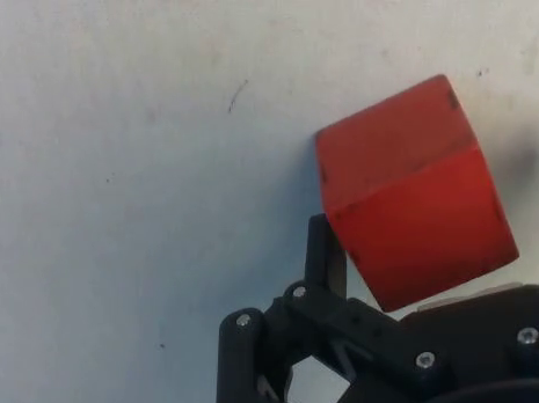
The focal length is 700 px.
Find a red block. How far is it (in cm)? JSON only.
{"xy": [414, 209], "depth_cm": 21.1}
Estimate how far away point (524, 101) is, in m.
0.25
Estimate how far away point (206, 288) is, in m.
0.29
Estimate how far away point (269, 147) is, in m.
0.25
